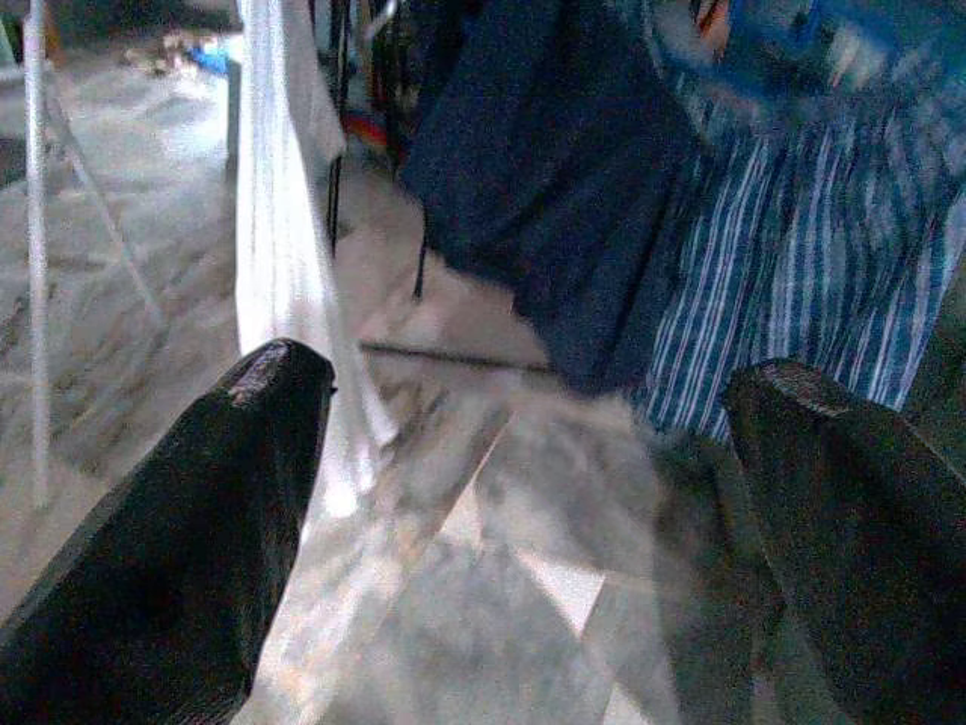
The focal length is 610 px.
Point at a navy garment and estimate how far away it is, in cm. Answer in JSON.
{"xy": [554, 144], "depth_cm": 49.1}
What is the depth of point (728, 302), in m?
0.555
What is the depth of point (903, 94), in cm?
43.3
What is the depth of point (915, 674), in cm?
6.0
